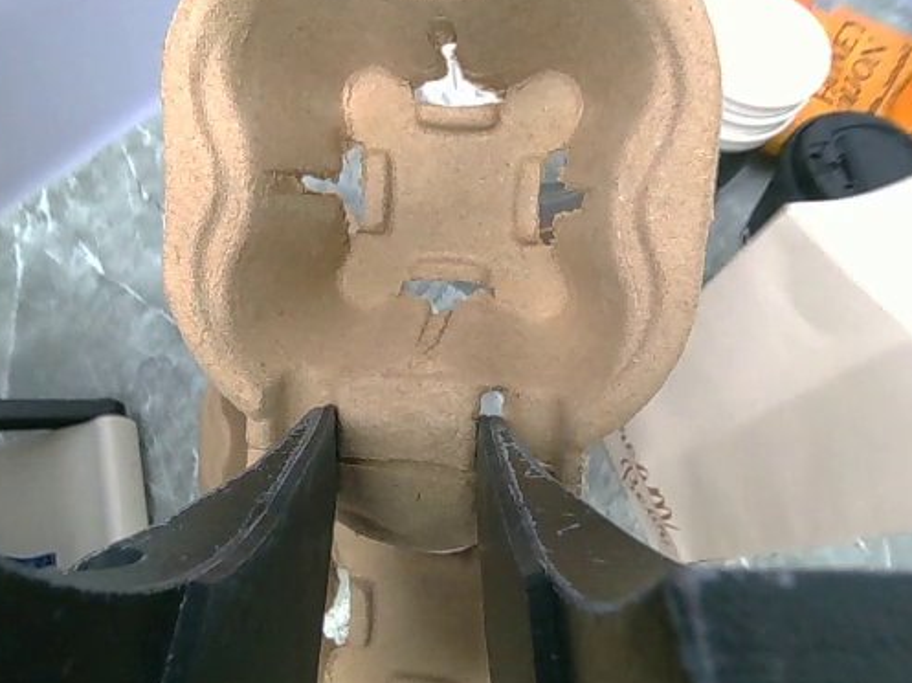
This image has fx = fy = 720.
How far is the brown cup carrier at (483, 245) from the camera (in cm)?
13.7
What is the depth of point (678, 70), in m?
0.122
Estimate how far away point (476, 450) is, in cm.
13.5
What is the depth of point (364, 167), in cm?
17.4
